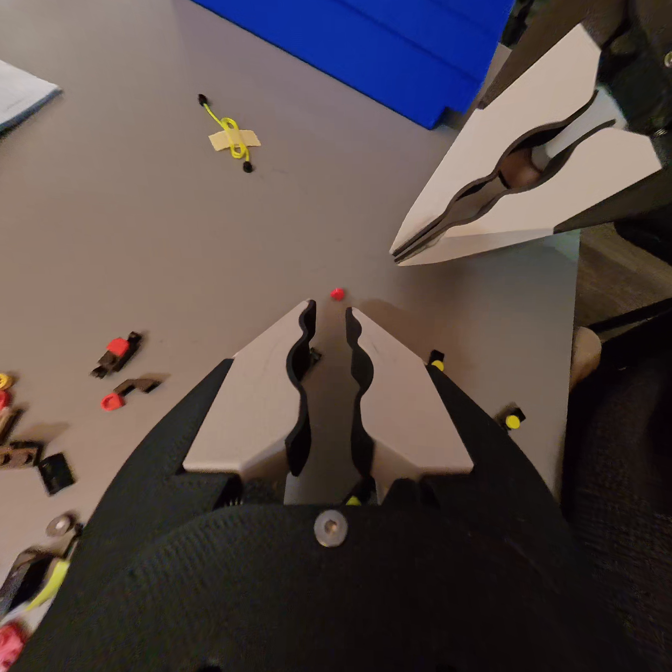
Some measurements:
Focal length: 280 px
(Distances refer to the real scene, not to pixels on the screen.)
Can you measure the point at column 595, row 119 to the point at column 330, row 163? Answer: It comes to 16.5 centimetres.
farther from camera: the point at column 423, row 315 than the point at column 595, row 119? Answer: yes
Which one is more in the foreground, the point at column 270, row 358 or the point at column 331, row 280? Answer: That's the point at column 270, row 358.
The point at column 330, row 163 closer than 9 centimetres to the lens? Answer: no
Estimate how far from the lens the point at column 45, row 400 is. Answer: 13.6 centimetres from the camera.
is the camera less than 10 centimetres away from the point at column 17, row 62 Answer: no
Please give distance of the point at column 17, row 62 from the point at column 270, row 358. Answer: Just about 28.9 centimetres.
